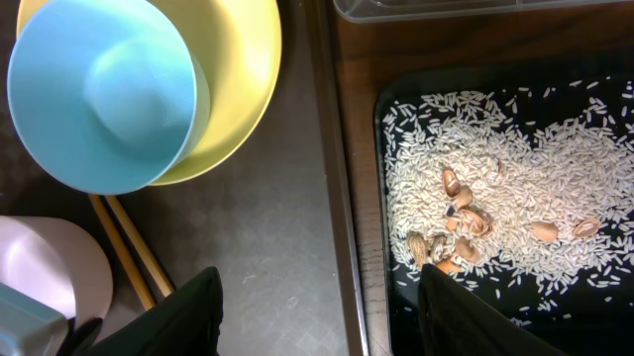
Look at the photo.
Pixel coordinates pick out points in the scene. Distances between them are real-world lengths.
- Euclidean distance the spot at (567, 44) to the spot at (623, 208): 0.113 m
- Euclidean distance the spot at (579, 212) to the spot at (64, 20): 0.347 m
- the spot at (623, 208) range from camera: 0.208 m
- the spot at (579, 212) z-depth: 0.209 m
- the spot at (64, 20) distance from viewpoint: 0.194 m
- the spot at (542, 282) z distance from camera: 0.219 m
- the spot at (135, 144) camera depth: 0.236 m
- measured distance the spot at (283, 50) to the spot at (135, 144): 0.129 m
